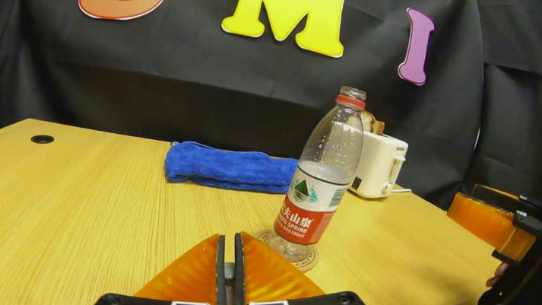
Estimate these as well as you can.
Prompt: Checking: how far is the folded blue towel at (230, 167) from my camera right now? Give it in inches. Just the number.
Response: 18.2

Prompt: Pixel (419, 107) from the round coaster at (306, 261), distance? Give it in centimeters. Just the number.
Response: 71.4

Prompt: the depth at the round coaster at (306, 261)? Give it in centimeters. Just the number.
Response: 26.7

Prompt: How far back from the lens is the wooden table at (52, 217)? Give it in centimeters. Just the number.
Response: 18.5

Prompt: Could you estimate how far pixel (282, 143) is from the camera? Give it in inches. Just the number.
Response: 26.3

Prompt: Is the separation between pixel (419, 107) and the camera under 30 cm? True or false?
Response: false

